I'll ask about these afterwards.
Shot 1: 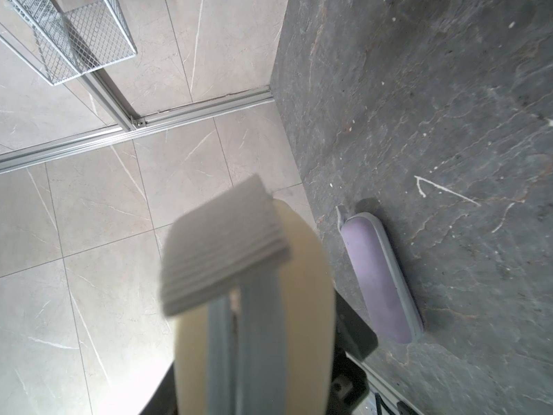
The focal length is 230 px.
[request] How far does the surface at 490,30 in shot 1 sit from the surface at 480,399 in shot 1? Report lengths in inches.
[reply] 14.0 in
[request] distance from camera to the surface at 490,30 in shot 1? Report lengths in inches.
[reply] 7.7 in
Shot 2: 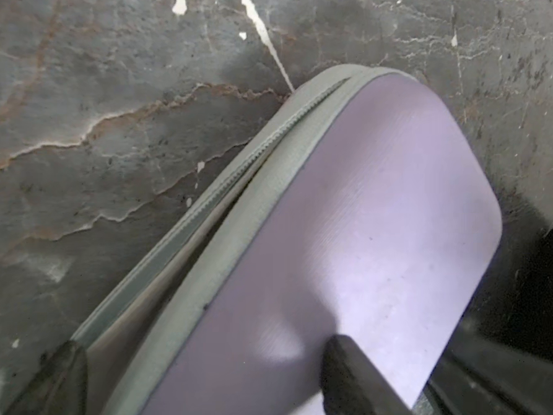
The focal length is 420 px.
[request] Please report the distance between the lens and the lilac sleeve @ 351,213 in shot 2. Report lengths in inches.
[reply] 4.0 in
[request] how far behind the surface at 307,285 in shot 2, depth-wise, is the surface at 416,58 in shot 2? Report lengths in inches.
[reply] 2.3 in
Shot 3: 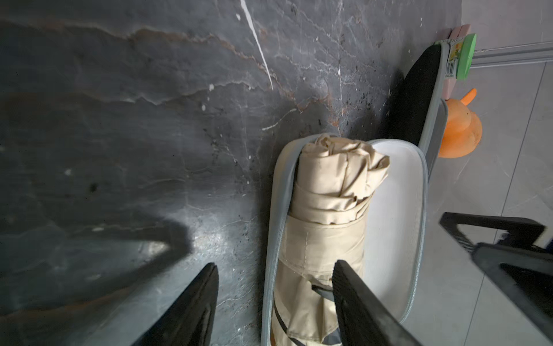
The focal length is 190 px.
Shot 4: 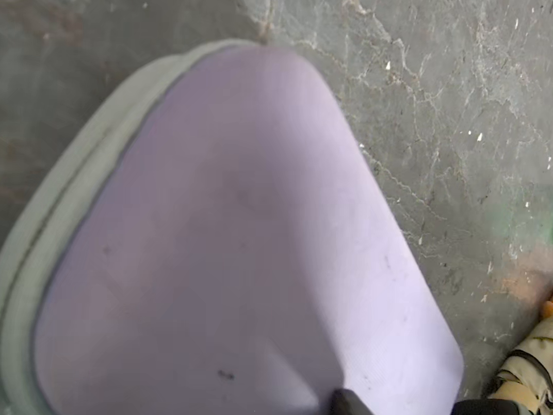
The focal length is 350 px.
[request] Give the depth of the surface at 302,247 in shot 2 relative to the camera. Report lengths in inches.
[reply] 3.8 in
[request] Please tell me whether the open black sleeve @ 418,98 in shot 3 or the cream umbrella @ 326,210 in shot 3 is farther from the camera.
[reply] the open black sleeve
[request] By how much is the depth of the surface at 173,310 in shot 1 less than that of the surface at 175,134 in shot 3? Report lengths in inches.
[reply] 1.2 in
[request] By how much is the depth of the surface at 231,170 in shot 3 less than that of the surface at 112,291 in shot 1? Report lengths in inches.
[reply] 18.3 in
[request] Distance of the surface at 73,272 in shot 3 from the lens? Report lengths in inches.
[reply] 2.8 in
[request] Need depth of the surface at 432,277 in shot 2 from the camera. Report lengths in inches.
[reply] 5.0 in
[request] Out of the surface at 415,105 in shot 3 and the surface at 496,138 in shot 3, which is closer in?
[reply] the surface at 415,105 in shot 3
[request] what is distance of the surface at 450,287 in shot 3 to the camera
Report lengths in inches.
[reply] 23.1 in
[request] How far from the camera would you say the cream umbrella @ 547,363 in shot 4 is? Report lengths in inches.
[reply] 14.3 in
